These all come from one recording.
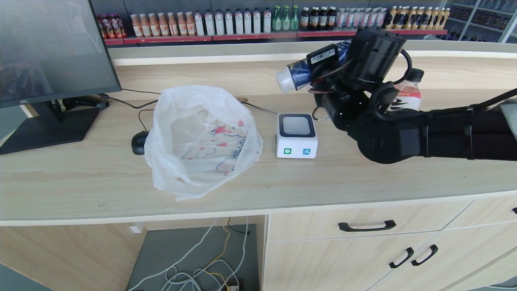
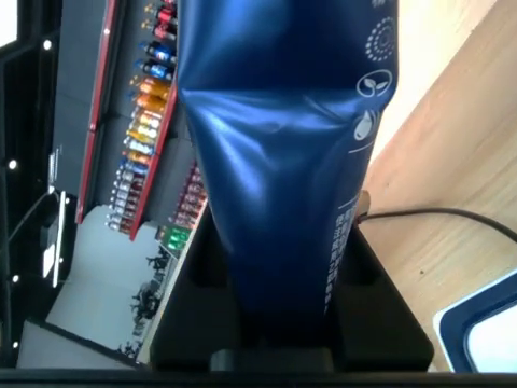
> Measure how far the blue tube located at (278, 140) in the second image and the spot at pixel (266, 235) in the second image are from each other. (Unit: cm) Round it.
2 centimeters
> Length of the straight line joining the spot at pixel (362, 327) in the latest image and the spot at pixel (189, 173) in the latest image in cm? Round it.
214 centimeters
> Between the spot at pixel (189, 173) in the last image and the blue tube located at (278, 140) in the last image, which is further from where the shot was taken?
the spot at pixel (189, 173) in the last image
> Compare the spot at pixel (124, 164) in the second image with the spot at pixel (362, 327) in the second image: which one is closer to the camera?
the spot at pixel (362, 327) in the second image
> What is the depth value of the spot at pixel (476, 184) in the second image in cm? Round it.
30 centimeters
